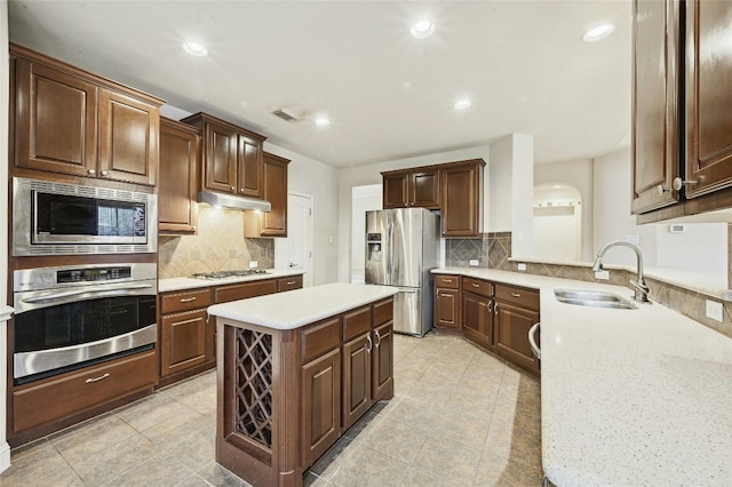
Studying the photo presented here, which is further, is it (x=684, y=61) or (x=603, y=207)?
(x=603, y=207)

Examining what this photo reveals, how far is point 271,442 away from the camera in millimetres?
1545

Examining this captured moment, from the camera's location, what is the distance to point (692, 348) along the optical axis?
46.1 inches

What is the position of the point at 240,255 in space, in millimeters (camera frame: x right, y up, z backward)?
(-1599, -153, -3891)

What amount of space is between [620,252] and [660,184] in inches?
197

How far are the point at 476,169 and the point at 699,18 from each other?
11.5 feet

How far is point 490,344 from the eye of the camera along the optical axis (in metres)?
3.44

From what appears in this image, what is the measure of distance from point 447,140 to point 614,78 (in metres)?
1.86

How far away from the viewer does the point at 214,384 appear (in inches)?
107

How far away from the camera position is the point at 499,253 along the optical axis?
13.9ft

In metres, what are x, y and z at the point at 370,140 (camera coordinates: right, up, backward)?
(0.06, 1.43, -4.20)

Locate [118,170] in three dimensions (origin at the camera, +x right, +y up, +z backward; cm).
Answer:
(-184, 54, -226)

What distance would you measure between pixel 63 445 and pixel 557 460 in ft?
8.96

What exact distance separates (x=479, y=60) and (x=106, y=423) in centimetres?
379

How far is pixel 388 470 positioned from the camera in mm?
1714

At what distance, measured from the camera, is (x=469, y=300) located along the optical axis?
12.8 ft

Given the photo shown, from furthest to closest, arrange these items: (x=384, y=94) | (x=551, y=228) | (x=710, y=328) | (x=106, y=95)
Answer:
1. (x=551, y=228)
2. (x=384, y=94)
3. (x=106, y=95)
4. (x=710, y=328)

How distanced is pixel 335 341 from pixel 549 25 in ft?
7.97

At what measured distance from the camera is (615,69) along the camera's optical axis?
8.15 ft

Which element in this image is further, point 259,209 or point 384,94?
point 259,209

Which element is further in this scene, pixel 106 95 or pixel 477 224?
pixel 477 224

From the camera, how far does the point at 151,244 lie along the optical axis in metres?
2.41

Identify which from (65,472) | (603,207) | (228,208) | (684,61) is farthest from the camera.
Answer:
(603,207)
